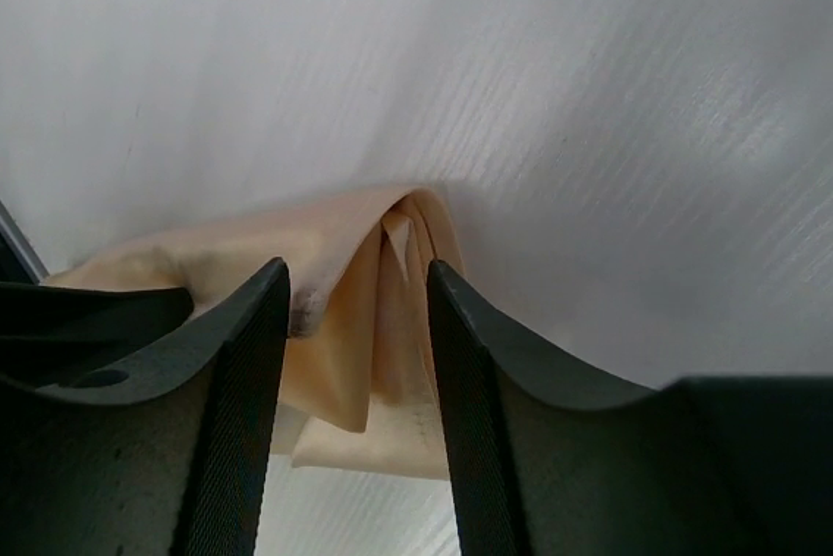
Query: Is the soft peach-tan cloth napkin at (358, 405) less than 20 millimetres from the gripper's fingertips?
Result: no
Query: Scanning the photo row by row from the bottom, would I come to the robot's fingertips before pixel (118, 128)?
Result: yes
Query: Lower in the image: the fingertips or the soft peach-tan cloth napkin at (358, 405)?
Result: the soft peach-tan cloth napkin at (358, 405)
